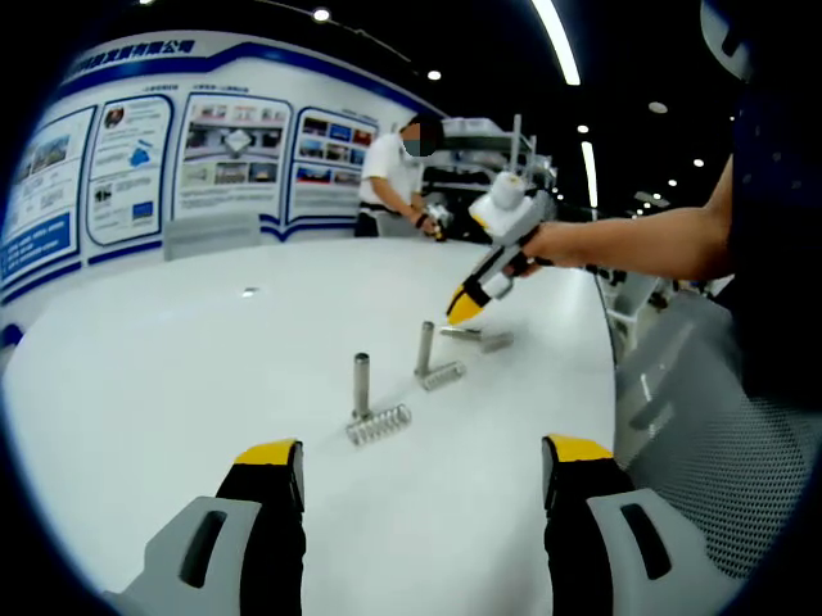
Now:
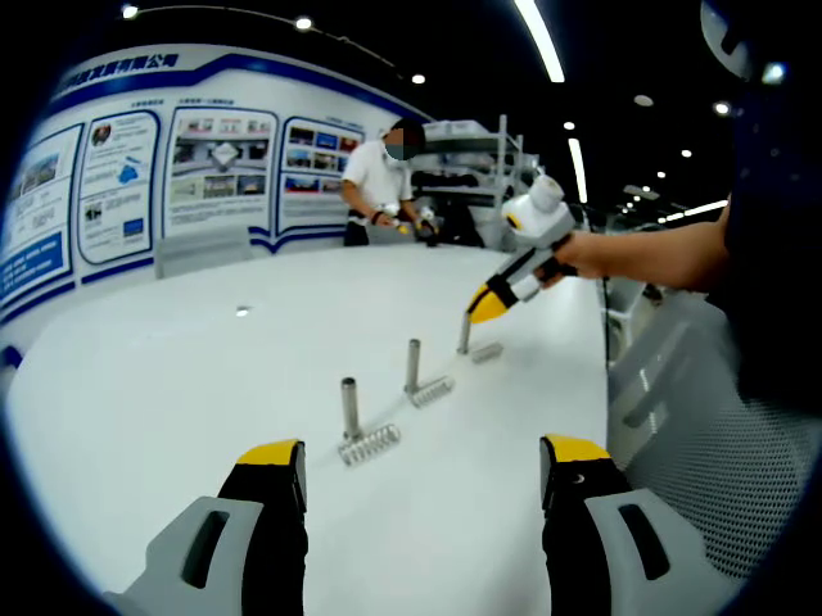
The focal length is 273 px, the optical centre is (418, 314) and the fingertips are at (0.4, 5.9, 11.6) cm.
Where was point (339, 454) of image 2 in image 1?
[347, 433]
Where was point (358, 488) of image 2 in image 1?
[366, 468]
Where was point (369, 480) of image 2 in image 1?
[377, 461]
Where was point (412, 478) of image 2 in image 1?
[421, 460]
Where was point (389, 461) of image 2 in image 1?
[397, 443]
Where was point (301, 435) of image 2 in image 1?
[300, 431]
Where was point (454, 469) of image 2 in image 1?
[463, 453]
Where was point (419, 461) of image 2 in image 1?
[425, 446]
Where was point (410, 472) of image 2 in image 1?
[419, 455]
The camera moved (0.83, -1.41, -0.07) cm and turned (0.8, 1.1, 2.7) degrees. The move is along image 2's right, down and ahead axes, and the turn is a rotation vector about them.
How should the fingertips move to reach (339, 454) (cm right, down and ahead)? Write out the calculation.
In image 1: (347, 433)
Lens distortion: too large to triangulate
Depth ≈ 19.0 cm
Right of the camera ≈ -6.2 cm
Down from the camera ≈ 11.2 cm
From the fingertips = (right, down, depth) − fingertips = (-6.2, 11.2, 19.0) − (0.4, 5.9, 11.6) = (-6.6, 5.3, 7.4) cm
Would the fingertips close on that exact spot? no
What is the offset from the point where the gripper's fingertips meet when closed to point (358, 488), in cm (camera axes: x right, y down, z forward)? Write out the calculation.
In image 1: (366, 468)
Lens distortion: too large to triangulate
Depth ≈ 16.3 cm
Right of the camera ≈ -4.2 cm
Down from the camera ≈ 12.4 cm
From the fingertips = (right, down, depth) − fingertips = (-4.2, 12.4, 16.3) − (0.4, 5.9, 11.6) = (-4.6, 6.5, 4.7) cm
Would the fingertips close on that exact spot? no
